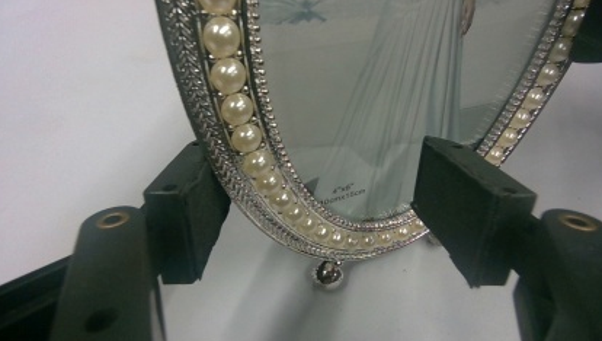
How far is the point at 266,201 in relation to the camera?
0.079 meters

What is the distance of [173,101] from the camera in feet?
0.597

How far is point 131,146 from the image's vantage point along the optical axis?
0.525 feet

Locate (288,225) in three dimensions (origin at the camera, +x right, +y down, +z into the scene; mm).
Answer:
(-3, 15, 87)

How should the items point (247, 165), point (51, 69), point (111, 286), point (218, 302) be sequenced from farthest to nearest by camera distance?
point (51, 69), point (218, 302), point (247, 165), point (111, 286)

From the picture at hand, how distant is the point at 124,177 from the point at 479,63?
6.01 inches

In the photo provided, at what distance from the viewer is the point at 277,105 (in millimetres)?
73

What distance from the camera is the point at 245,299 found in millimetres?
123

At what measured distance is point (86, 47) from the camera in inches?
7.93

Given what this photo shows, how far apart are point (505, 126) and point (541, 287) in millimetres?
76

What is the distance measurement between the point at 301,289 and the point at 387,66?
0.091m

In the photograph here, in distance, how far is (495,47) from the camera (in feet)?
0.318

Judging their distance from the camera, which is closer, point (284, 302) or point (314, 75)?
point (314, 75)

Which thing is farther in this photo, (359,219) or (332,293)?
(332,293)

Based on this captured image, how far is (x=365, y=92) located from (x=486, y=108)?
0.055 meters

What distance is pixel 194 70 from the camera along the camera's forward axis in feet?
0.199

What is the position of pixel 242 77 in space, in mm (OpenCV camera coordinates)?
(-12, -19, 64)

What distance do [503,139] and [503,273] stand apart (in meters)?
0.067

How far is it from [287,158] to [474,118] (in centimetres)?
7.3

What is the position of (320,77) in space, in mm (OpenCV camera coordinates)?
(5, -22, 75)

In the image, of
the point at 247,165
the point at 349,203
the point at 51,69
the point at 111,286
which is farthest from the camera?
the point at 51,69

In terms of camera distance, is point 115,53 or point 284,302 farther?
point 115,53

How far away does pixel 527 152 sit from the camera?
18.7 centimetres
